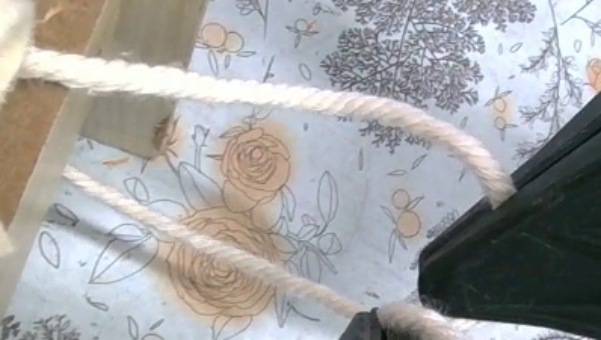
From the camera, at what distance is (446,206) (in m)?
0.276

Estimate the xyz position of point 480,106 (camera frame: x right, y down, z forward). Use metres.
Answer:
(0.083, -0.029, 0.295)

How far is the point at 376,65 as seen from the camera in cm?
28.4

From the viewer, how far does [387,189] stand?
269 mm

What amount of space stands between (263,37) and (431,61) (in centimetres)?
7.6

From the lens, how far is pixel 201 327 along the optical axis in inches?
9.22

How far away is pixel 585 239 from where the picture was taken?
0.128 metres

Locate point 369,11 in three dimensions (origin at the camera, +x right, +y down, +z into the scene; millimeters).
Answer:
(31, -68, 290)

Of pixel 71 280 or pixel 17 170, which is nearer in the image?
pixel 17 170

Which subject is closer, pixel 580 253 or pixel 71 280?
pixel 580 253

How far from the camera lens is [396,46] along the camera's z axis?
0.290m

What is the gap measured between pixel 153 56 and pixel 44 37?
4.4 centimetres

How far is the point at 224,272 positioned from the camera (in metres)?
0.242

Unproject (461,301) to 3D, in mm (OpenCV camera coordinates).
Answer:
(37, 30, 144)

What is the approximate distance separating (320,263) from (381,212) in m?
0.034

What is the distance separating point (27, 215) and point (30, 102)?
2.0 cm

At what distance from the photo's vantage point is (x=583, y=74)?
0.318 metres

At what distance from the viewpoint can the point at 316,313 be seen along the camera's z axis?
0.810 ft

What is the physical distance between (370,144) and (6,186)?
179 mm
